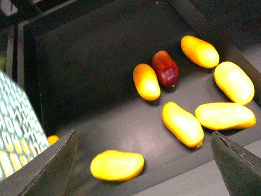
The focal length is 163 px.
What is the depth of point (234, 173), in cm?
8.0
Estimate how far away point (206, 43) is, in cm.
43.9
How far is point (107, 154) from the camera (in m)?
0.35
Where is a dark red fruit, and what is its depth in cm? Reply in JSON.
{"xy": [165, 67], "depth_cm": 43.1}
